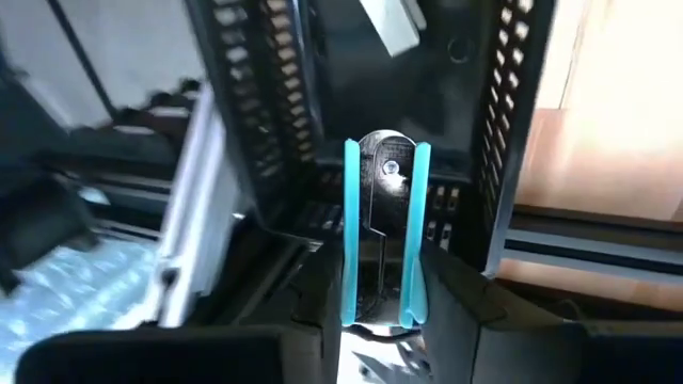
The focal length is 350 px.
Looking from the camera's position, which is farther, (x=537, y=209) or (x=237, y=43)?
(x=537, y=209)

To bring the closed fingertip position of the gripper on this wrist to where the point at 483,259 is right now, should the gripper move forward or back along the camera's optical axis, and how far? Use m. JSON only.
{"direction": "forward", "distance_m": 0.033}

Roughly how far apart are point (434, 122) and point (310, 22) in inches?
2.94

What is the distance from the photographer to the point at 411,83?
15.9 centimetres

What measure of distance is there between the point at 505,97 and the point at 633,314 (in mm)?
149

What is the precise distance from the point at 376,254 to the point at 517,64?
0.233 ft

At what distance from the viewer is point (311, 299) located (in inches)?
2.65

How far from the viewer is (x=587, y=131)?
0.157 meters

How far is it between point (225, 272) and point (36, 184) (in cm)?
23.9

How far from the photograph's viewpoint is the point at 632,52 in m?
0.135

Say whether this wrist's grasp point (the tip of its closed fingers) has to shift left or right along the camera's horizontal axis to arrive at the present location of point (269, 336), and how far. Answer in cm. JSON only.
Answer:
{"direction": "left", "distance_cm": 1.8}

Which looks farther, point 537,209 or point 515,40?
point 537,209

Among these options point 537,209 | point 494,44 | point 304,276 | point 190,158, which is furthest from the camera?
point 537,209

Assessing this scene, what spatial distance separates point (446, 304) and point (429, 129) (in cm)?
11.1

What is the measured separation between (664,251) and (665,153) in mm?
43

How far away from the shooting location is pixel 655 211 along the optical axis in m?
0.165

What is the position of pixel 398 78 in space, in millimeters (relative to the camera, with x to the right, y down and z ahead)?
(24, -53, 160)

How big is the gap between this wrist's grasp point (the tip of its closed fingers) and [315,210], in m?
0.094

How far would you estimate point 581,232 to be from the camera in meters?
0.163

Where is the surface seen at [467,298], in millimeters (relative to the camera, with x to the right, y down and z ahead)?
(24, 21, 67)

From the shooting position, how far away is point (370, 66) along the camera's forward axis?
0.161 m

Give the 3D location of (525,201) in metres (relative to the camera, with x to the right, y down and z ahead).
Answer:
(0.097, 0.005, 0.187)

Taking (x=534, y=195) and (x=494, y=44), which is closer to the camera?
(x=494, y=44)

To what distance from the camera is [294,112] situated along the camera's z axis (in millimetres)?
180

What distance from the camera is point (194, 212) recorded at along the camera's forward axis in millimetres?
156

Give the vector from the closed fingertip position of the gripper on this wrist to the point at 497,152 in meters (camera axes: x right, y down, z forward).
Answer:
(0.045, -0.033, 0.017)

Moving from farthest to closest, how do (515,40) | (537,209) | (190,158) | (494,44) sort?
(537,209), (190,158), (494,44), (515,40)
